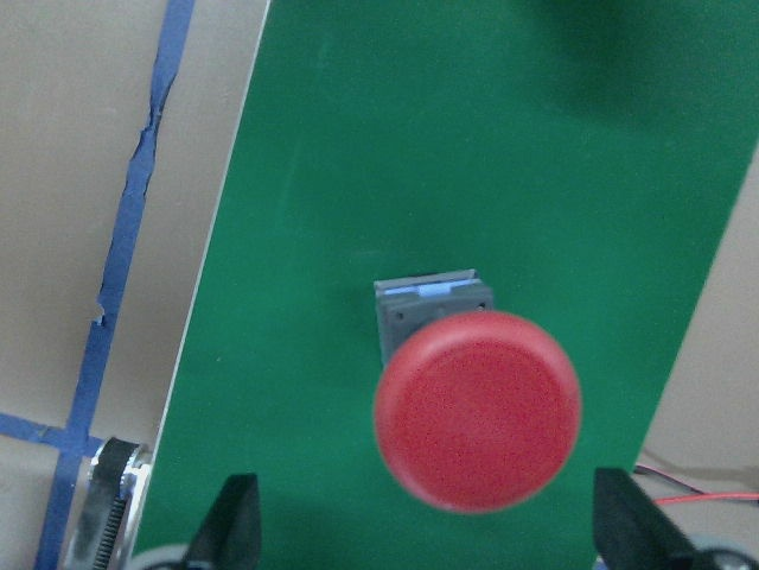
The sideways and vertical offset from the gripper's axis to the red button is 0.01m to the right and 0.04m up.
The red button sits 0.12m from the camera.
